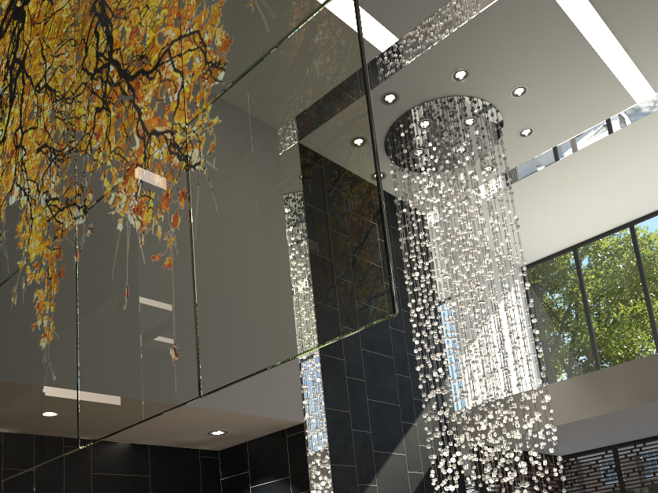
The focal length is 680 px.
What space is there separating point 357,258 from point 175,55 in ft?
2.48

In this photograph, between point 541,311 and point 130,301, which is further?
point 541,311

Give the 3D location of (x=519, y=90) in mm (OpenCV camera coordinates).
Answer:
(1955, -1537, 7464)

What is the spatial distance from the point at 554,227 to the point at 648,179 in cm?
140

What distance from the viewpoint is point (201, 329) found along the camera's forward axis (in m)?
1.25

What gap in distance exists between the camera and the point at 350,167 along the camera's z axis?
3.56ft

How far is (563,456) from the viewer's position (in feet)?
31.2

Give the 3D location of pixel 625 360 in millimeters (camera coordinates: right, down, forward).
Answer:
(4217, 1571, 9418)

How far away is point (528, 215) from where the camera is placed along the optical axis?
31.6 feet

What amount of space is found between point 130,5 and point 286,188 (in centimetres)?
83

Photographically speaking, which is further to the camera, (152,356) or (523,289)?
(523,289)

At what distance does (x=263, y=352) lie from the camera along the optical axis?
1.11 meters

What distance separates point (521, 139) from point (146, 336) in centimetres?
732

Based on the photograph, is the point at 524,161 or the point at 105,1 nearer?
the point at 105,1

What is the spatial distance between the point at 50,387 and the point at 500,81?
6398 millimetres

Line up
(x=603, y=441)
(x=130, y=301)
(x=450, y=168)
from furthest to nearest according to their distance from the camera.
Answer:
(x=603, y=441) > (x=450, y=168) > (x=130, y=301)

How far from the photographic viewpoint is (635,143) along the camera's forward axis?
8371mm

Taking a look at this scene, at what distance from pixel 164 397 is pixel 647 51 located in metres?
7.02

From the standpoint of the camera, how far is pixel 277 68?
1.29 meters

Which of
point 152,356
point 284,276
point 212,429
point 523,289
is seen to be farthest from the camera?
point 523,289

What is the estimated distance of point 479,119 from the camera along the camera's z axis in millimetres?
7727

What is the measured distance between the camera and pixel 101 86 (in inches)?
70.3

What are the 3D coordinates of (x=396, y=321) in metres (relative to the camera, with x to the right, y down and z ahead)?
(0.78, 0.86, 7.88)
